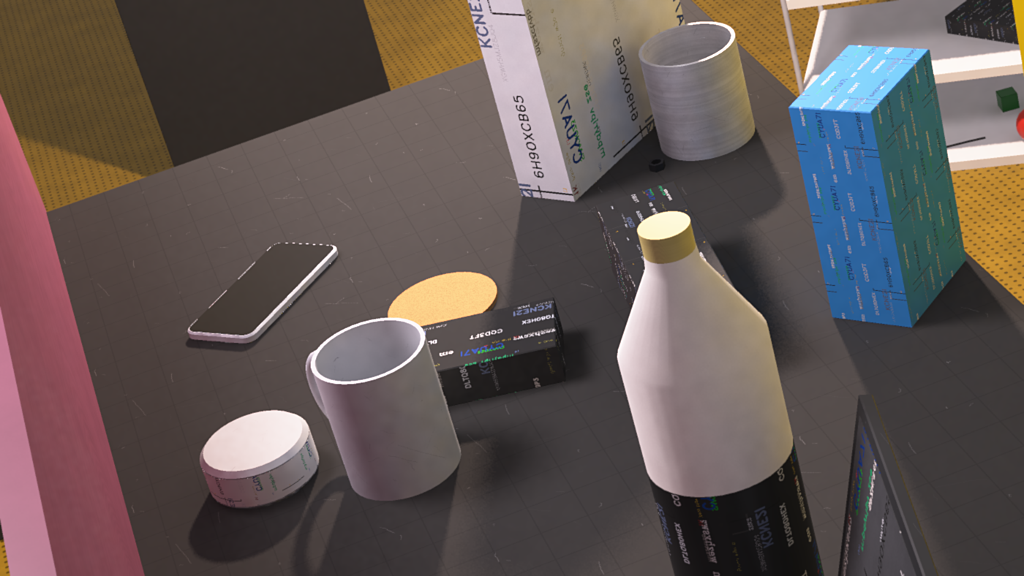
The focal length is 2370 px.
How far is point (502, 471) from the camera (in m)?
1.71
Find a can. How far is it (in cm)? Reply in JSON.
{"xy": [259, 460], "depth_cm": 174.1}
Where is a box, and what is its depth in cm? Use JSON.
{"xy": [879, 183], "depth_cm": 168.6}
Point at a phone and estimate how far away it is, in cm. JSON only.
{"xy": [262, 293], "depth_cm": 202.2}
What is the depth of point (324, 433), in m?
1.82
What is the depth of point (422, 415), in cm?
169.4
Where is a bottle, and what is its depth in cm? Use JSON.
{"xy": [712, 417], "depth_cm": 132.9}
